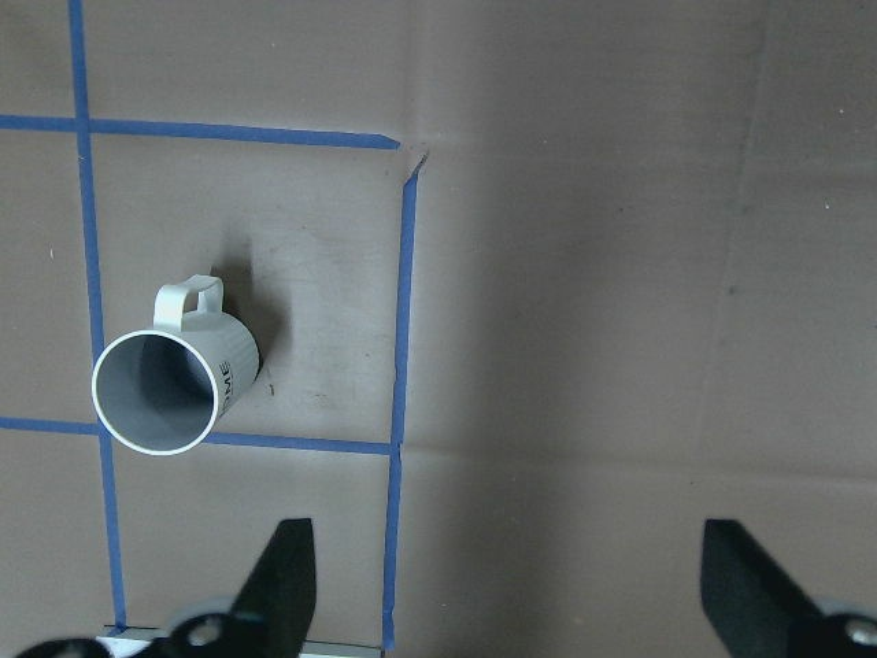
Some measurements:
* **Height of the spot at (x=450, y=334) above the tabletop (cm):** 0
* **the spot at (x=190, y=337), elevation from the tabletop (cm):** 8
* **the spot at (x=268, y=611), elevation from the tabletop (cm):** 39
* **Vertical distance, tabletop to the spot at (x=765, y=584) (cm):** 38
